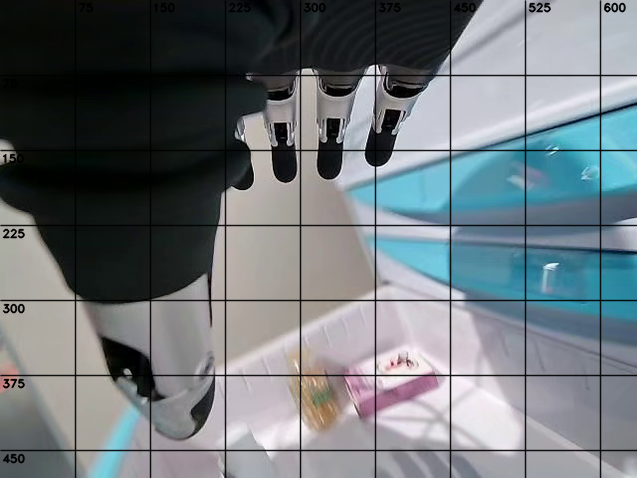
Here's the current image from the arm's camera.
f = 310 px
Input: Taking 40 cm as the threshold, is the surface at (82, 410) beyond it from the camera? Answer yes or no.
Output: Yes
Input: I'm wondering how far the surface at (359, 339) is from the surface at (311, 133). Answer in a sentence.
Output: The real-world distance between the surface at (311, 133) and the surface at (359, 339) is approximately 45.9 cm.
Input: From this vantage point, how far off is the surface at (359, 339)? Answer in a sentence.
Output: The surface at (359, 339) has a depth from the camera of 44.1 cm.
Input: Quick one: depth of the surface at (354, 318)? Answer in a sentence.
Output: The distance from the camera to the surface at (354, 318) is 44.3 cm.
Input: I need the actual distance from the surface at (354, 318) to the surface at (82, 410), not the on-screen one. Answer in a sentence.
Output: The surface at (354, 318) and the surface at (82, 410) sit about 58.9 cm from each other.
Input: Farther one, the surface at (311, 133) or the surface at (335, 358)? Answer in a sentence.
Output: In terms of distance to the camera, between the surface at (311, 133) and the surface at (335, 358) the larger belongs to the surface at (311, 133).
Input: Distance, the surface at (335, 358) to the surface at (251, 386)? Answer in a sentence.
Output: A straight line from the surface at (335, 358) to the surface at (251, 386) would be 12.0 cm long.
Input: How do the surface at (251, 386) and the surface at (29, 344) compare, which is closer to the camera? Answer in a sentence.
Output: In the depth comparison of the surface at (251, 386) and the surface at (29, 344), the closer one is the surface at (251, 386).
